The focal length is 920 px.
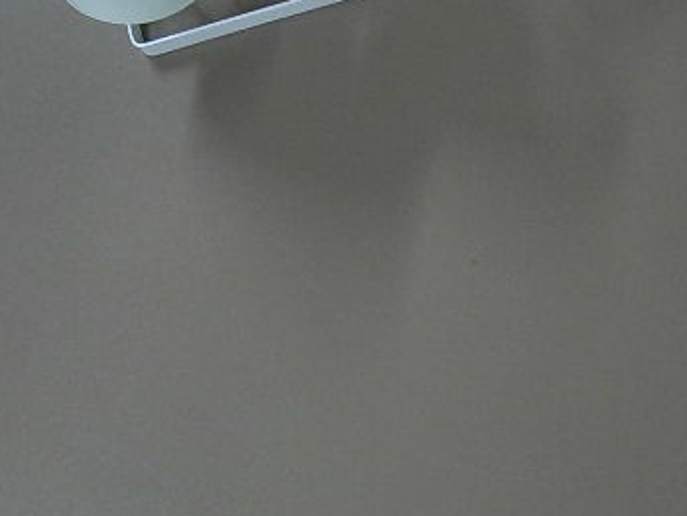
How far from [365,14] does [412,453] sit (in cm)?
19.6

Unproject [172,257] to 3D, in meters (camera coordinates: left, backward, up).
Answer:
(0.077, -0.418, 0.001)

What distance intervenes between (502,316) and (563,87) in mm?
104

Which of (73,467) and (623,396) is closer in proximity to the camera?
(623,396)

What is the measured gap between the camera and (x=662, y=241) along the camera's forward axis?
1.265 ft

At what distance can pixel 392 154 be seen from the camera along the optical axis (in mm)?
406

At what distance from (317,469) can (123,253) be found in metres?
0.131

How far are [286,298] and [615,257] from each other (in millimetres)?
144

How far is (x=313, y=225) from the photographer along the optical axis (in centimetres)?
40.9

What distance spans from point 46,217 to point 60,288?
0.034m

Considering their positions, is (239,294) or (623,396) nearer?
(623,396)

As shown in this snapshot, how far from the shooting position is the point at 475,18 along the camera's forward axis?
1.327 feet

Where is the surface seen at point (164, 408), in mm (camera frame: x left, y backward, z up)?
(80, -413, -67)

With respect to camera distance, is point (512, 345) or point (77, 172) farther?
point (77, 172)

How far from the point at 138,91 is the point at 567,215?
203mm

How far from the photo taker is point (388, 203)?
40.5 cm

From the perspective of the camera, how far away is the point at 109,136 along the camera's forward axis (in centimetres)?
42.6

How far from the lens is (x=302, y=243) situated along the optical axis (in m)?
0.409

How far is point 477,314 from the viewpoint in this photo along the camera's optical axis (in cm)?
39.5

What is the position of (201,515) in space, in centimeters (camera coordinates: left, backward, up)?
(6.2, -40.8, -11.3)

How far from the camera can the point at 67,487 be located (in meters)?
0.417
